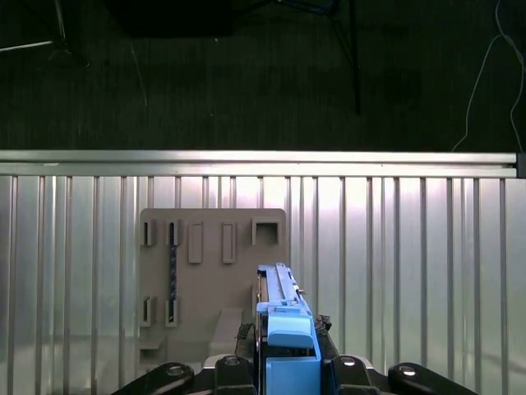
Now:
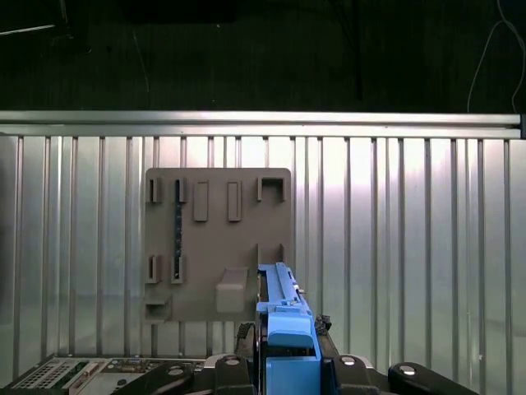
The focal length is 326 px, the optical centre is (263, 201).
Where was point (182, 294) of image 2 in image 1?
[176, 336]
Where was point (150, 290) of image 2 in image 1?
[145, 332]
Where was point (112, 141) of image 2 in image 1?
[106, 181]
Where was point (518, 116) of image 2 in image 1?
[514, 155]
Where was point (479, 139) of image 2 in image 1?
[475, 178]
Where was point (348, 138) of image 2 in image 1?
[343, 177]
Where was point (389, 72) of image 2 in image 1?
[387, 86]
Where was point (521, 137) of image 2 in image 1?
[517, 176]
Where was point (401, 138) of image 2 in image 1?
[397, 178]
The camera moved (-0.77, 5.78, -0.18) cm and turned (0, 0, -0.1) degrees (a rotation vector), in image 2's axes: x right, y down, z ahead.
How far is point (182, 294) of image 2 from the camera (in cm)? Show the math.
Match in image 1: (176, 336)
Lens distortion: small
Without the rotation = (176, 336) rotated by (0, 0, 0.1) degrees = (176, 336)
Parallax in y = 336 - 294 = 42 px
Pixels from centre = 336 - 201 = 135 px
Depth = (focal length * move down - pixels from centre * move ahead) / parallax = (326 * 5.78 - 135 * (-0.18)) / 42 = (1884.28 - (-24.3)) / 42 = 1908.58 / 42 = 45.4 cm
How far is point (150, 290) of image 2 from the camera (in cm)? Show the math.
Match in image 1: (145, 332)
Lens distortion: small
Without the rotation = (145, 332) rotated by (0, 0, 0.1) degrees = (145, 332)
Parallax in y = 332 - 290 = 42 px
Pixels from centre = 332 - 201 = 131 px
Depth = (focal length * move down - pixels from centre * move ahead) / parallax = (326 * 5.78 - 131 * (-0.18)) / 42 = (1884.28 - (-23.58)) / 42 = 1907.86 / 42 = 45.4 cm
